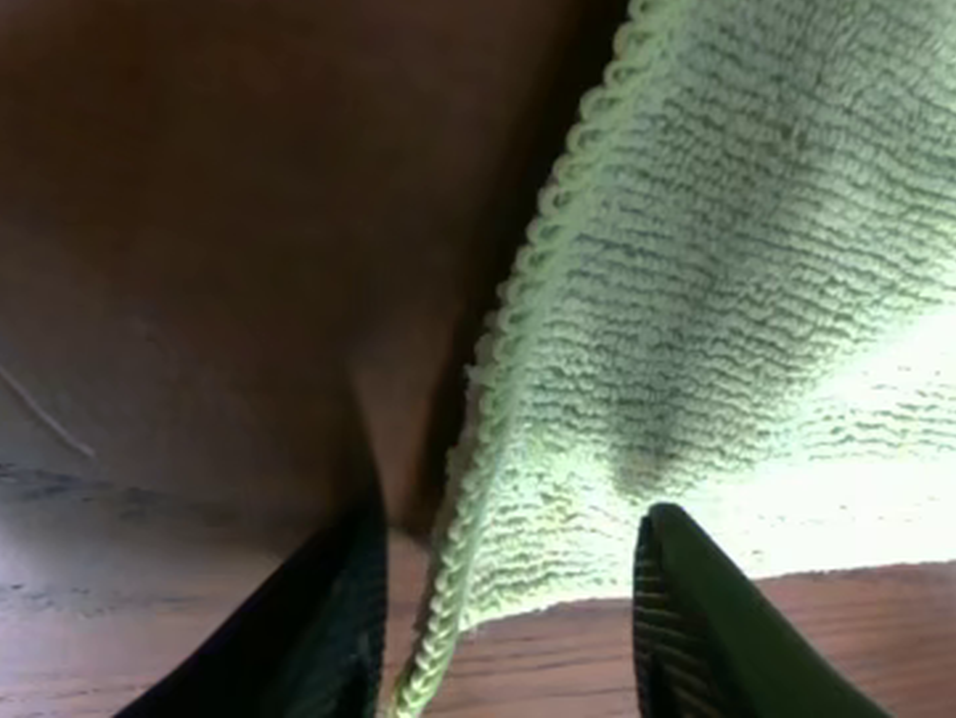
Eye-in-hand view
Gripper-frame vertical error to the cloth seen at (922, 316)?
13 millimeters up.
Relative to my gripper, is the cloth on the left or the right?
Right.
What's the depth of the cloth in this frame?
114 millimeters.
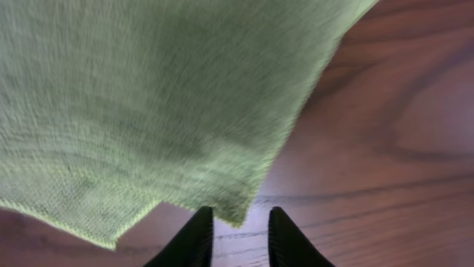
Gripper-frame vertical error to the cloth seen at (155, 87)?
42 millimeters up.
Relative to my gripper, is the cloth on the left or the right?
Left.
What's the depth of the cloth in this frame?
114 millimeters.
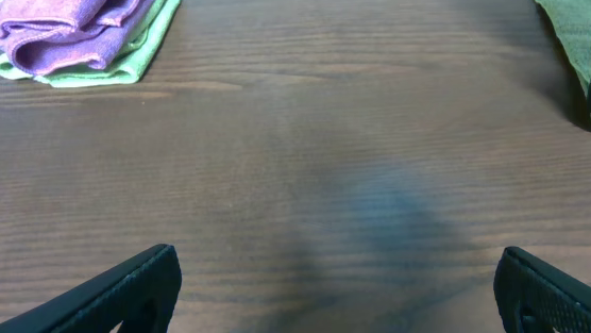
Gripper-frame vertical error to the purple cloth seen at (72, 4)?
52 millimeters up.
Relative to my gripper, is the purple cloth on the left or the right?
Left.
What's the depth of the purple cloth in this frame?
259 millimeters.
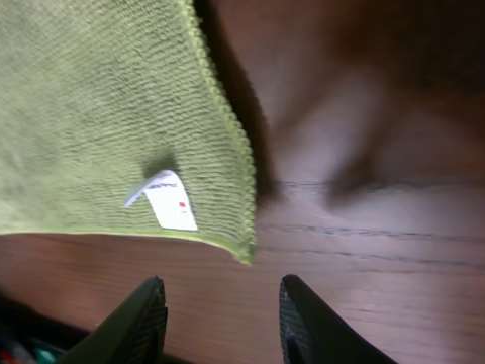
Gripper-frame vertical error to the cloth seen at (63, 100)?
45 millimeters up.
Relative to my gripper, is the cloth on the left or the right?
Left.
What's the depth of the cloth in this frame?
137 millimeters.
